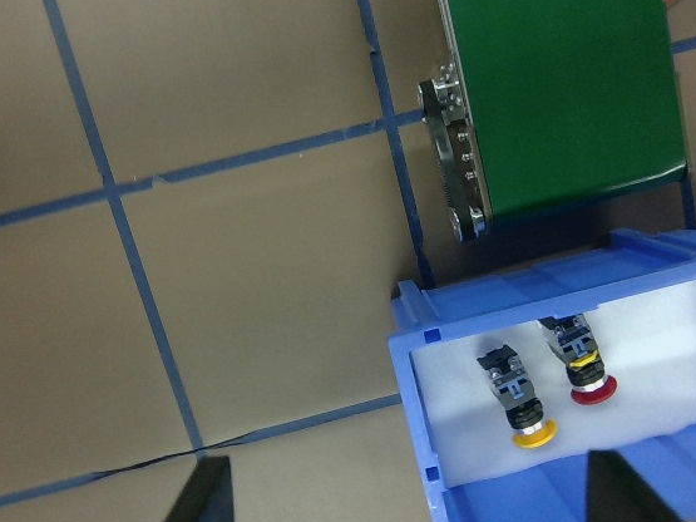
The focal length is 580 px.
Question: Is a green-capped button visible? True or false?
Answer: False.

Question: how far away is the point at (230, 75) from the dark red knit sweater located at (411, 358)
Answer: Not found.

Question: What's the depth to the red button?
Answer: 0.460 m.

